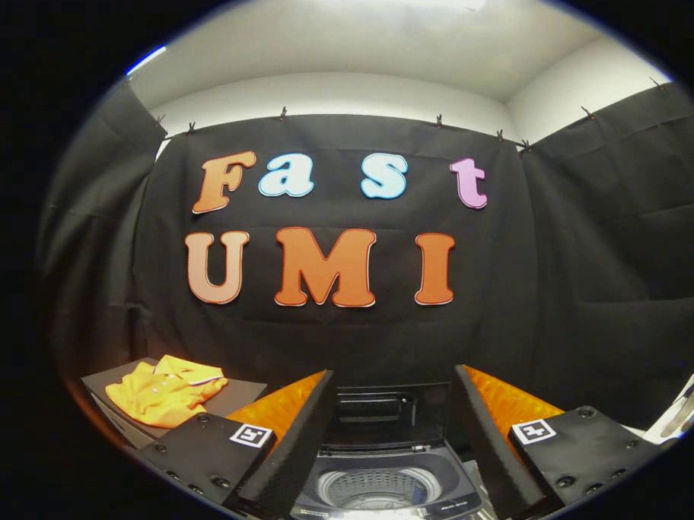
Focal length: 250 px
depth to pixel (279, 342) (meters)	0.93
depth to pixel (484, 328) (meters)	0.97
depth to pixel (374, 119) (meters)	1.15
